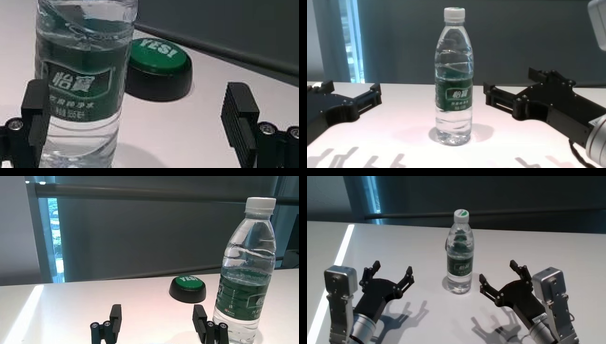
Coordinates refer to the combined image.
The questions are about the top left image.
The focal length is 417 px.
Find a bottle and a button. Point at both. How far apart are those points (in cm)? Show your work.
Bottle: pixel (85, 12), depth ≈ 23.5 cm
Button: pixel (157, 64), depth ≈ 41.3 cm
Difference in the image plane ≈ 7.2 cm
Depth difference = 41.3 − 23.5 = 17.8 cm
Total distance = √(difference in the image plane² + depth difference²) = √(7.2² + 17.8²) = 19.2 cm
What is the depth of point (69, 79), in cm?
25.5
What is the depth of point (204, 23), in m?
1.030
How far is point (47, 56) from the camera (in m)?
0.255
